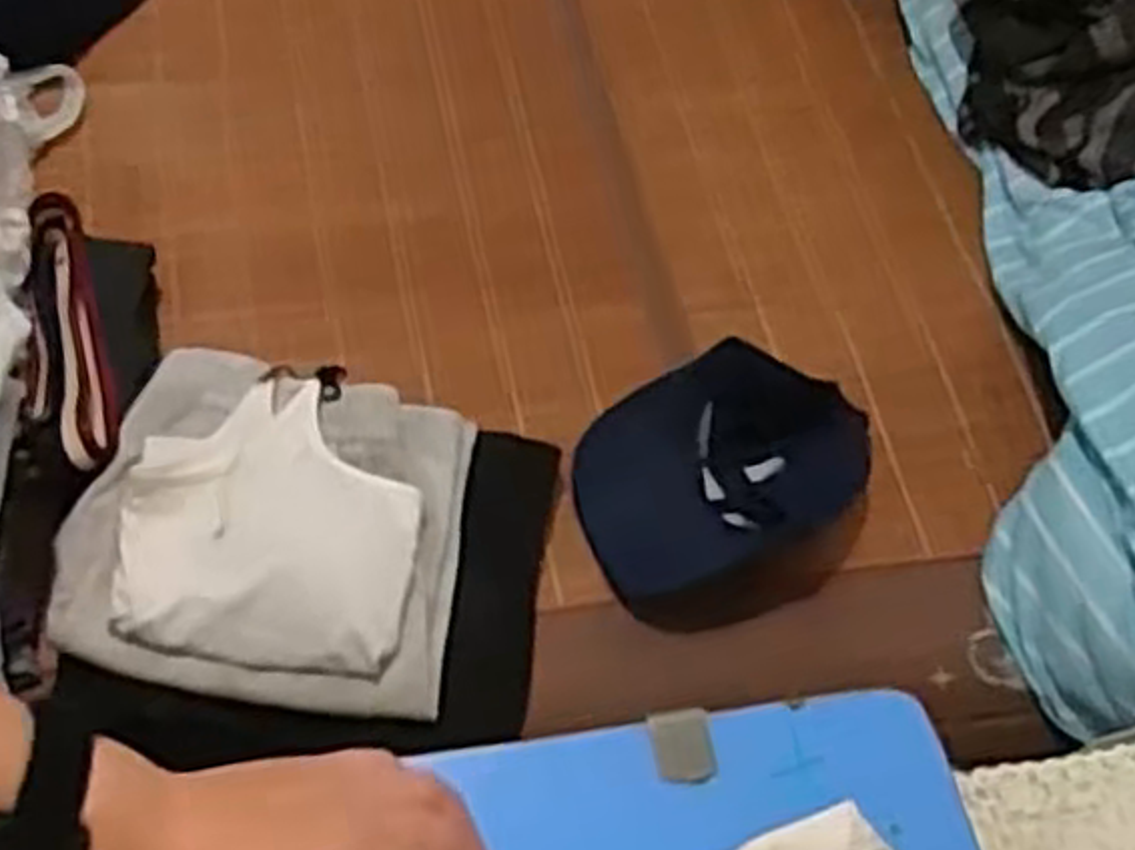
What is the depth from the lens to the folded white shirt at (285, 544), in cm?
90.1
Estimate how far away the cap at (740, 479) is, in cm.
101.2
